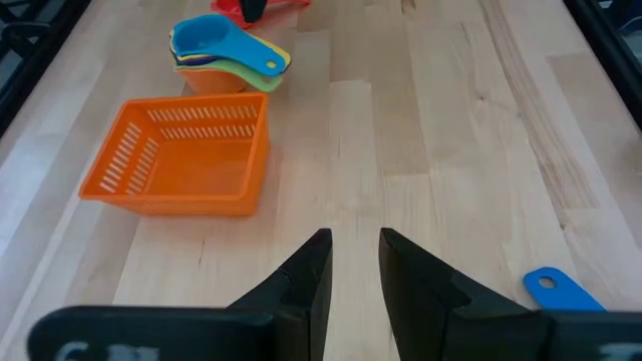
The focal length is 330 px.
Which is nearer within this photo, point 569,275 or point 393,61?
point 569,275

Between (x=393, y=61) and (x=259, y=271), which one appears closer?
(x=259, y=271)

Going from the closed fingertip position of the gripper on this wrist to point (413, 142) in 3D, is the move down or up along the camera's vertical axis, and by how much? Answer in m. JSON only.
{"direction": "up", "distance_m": 0.059}

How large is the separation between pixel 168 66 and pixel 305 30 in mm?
194

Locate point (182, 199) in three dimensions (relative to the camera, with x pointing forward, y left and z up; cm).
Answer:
(25.6, 11.2, -1.2)

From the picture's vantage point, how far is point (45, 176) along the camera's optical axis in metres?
0.369

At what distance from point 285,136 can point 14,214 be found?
1.001ft

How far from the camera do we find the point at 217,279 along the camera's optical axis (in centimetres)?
27.8

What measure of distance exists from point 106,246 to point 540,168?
16.08 inches

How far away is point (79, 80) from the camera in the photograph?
0.456 metres

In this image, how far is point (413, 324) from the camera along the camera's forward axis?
74 mm

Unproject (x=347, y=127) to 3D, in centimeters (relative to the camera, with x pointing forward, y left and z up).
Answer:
(33.9, -2.5, 5.8)

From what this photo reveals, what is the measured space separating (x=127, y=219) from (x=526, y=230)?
36.5cm

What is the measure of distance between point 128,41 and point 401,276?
568 millimetres

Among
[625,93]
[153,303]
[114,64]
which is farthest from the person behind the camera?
[114,64]

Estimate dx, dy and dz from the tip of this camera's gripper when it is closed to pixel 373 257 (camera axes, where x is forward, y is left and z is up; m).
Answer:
(0.158, -0.031, -0.041)

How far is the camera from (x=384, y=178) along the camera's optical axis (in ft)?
0.994

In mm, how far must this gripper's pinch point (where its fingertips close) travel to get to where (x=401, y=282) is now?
30

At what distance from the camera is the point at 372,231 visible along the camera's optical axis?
279 millimetres

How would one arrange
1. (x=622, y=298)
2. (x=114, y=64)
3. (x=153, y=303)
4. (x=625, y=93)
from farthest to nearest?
(x=114, y=64) → (x=625, y=93) → (x=153, y=303) → (x=622, y=298)

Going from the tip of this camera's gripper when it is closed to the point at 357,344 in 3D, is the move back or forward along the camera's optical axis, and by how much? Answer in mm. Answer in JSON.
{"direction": "forward", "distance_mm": 127}

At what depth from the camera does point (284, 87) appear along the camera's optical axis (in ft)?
1.262

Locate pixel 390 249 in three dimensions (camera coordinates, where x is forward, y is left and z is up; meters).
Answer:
(0.089, -0.018, -0.018)

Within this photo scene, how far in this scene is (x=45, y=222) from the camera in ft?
1.103

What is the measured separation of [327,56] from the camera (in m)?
0.401

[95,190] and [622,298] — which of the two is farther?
[95,190]

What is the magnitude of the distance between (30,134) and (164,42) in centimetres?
21.1
